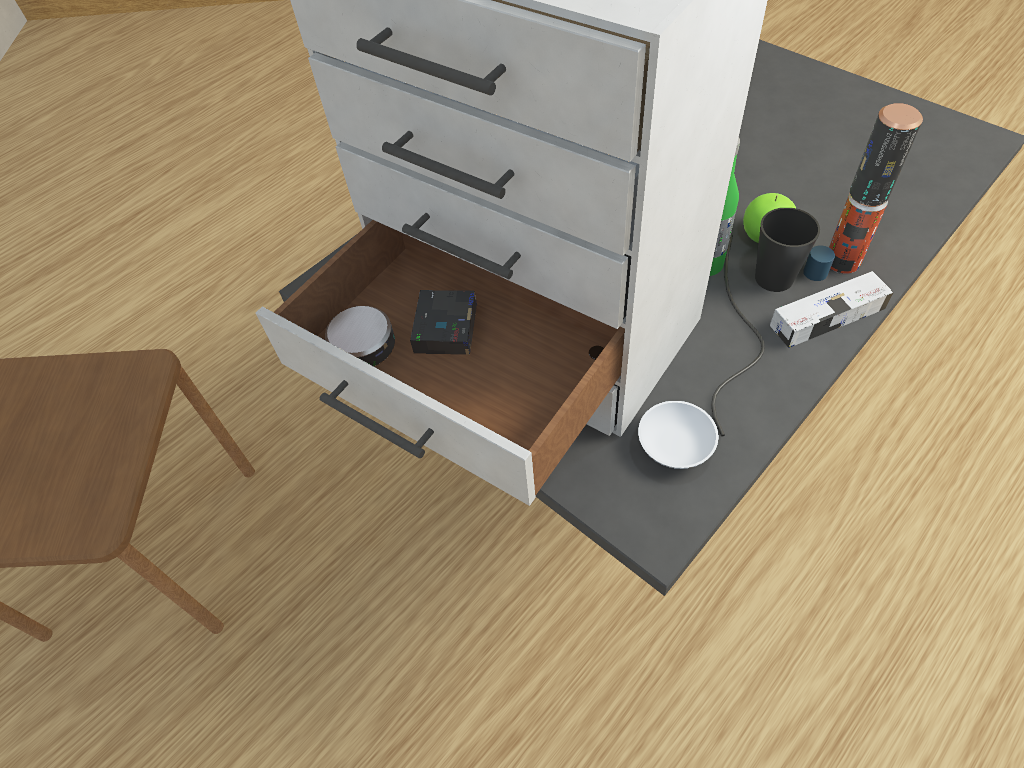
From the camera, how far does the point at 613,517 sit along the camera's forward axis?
0.952 meters

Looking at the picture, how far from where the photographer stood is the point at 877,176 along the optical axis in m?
1.010

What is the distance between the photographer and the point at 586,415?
2.886 ft

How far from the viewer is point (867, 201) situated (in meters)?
1.045

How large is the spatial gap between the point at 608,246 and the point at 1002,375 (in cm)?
158.8

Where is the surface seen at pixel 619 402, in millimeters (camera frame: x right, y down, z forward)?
(137, 24, 958)

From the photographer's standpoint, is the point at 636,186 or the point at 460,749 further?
the point at 460,749

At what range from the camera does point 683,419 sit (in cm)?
101.9

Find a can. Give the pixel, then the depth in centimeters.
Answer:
(854, 235), 109.6 centimeters

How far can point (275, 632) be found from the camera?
1.605m

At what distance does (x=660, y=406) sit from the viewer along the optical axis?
101.3cm

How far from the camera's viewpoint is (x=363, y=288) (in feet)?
3.412

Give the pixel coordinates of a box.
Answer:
(444,322)

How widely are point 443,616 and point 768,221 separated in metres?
1.029

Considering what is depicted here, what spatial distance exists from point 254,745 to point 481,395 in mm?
1005

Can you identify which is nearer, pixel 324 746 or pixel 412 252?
pixel 412 252

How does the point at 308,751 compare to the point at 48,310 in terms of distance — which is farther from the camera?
the point at 48,310

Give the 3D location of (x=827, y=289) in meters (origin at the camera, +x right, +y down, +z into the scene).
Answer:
(0.461, -0.138, 1.098)

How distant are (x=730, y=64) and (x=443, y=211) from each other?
33.7 centimetres
